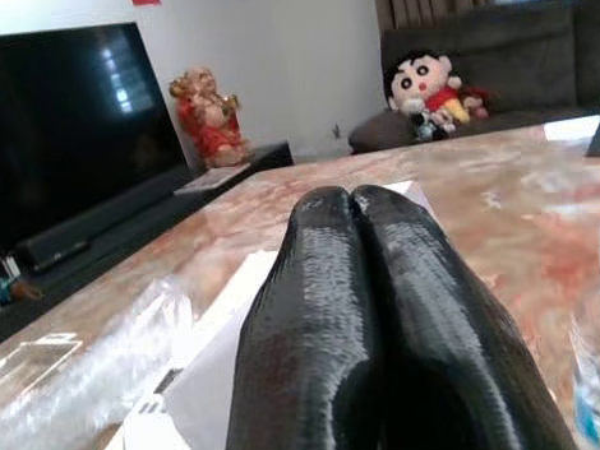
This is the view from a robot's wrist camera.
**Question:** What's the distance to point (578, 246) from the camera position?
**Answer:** 45.8 centimeters

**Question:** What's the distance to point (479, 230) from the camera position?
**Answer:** 54.5 centimeters

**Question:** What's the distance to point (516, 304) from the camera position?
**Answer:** 40.0 centimeters

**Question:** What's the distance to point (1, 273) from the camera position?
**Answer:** 143.8 centimeters

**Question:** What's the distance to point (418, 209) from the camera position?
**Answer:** 8.6 centimeters

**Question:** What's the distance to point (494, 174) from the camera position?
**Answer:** 69.3 centimeters

